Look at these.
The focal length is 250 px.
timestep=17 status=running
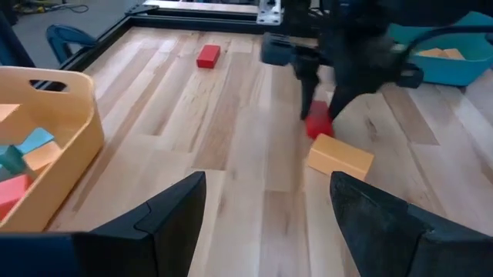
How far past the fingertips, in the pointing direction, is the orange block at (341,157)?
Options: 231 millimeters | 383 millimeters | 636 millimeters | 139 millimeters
139 millimeters
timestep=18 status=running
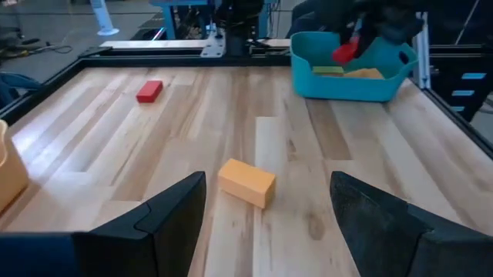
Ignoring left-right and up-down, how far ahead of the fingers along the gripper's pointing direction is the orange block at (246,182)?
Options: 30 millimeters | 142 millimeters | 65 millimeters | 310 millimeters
142 millimeters
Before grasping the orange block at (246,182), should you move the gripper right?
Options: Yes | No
No
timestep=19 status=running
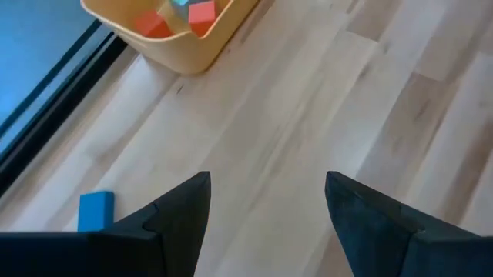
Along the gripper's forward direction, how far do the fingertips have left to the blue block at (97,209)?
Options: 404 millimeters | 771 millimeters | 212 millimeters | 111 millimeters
111 millimeters
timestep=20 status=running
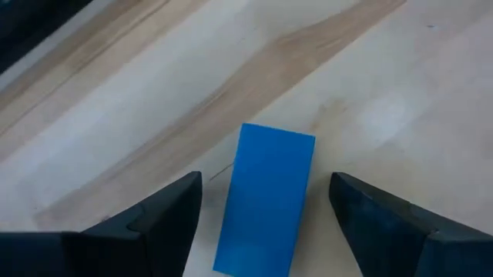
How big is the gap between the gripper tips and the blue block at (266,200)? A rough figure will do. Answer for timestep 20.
23 millimeters
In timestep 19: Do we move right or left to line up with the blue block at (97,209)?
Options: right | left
left
